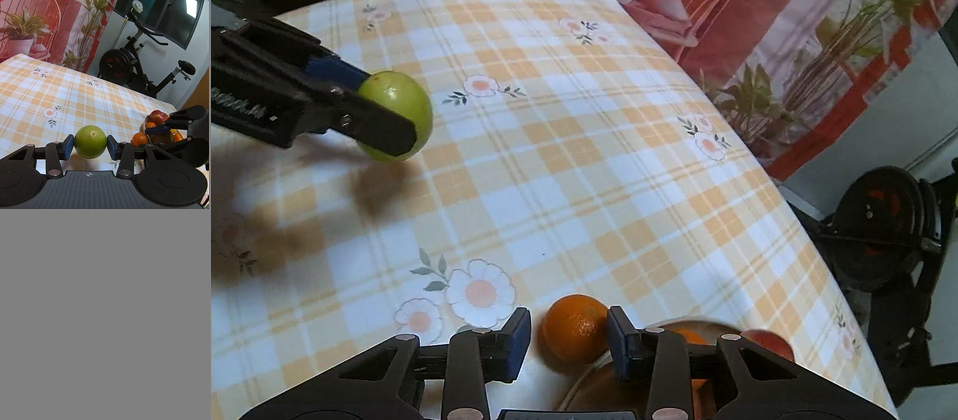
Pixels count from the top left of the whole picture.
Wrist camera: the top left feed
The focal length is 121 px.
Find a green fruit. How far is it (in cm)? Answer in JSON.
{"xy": [90, 142], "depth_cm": 13.0}
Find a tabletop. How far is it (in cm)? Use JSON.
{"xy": [27, 99], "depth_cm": 24.7}
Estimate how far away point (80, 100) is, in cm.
31.7
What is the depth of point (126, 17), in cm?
129.0
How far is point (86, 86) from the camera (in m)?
0.385
